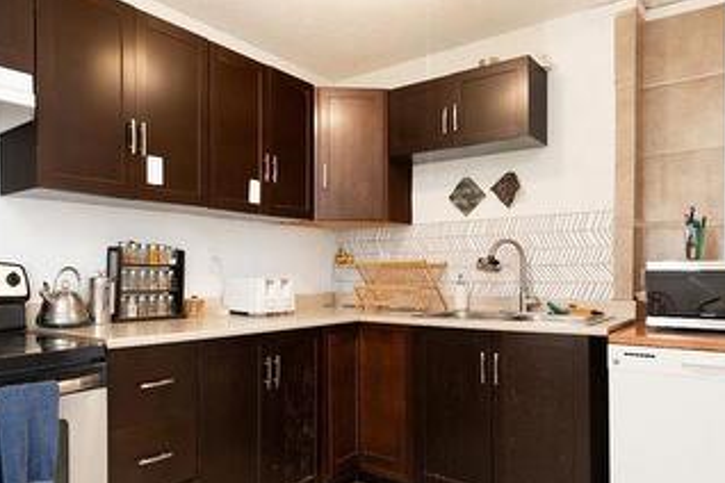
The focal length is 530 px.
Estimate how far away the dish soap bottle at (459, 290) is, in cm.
294.2
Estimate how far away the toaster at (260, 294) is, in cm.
274.2
